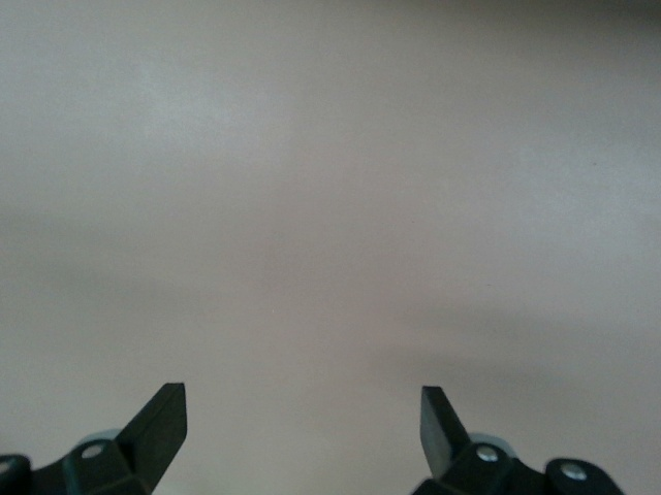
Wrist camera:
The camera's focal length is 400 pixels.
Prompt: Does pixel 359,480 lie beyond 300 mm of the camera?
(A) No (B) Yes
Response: (B)

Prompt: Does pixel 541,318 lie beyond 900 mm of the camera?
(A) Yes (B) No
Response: (B)

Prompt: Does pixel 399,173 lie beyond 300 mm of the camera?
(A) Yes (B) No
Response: (A)

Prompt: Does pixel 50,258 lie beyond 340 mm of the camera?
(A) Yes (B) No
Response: (A)

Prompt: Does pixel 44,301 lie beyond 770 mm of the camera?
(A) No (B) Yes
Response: (A)

